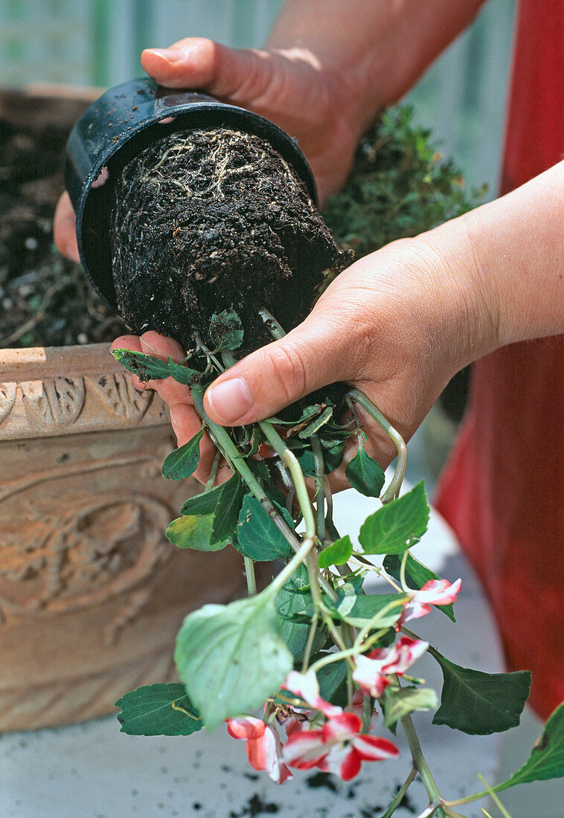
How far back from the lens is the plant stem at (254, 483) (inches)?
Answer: About 15.1 in
